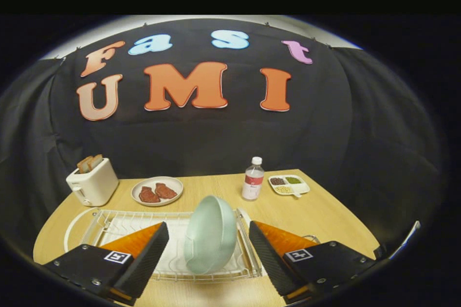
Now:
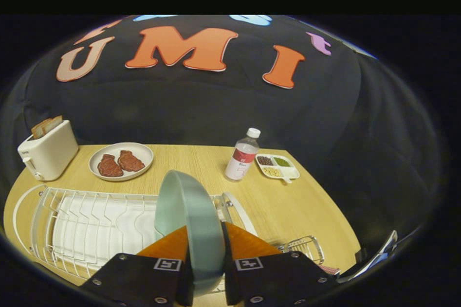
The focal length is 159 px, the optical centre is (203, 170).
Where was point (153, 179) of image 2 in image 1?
[185, 203]
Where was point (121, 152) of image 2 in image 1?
[157, 184]
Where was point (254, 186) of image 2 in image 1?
[267, 203]
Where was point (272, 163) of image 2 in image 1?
[284, 182]
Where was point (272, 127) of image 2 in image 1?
[281, 150]
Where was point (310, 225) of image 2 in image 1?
[323, 231]
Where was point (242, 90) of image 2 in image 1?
[247, 123]
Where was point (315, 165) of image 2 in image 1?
[329, 177]
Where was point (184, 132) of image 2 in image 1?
[206, 164]
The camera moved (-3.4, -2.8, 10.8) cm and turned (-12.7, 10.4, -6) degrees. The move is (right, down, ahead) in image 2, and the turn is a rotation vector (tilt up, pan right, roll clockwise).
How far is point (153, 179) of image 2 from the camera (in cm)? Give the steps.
Match in image 1: (185, 203)
Lens distortion: too large to triangulate
Estimated depth ≈ 40.8 cm
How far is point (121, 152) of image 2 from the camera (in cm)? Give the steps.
Match in image 1: (157, 184)
Lens distortion: too large to triangulate
Estimated depth ≈ 45.4 cm
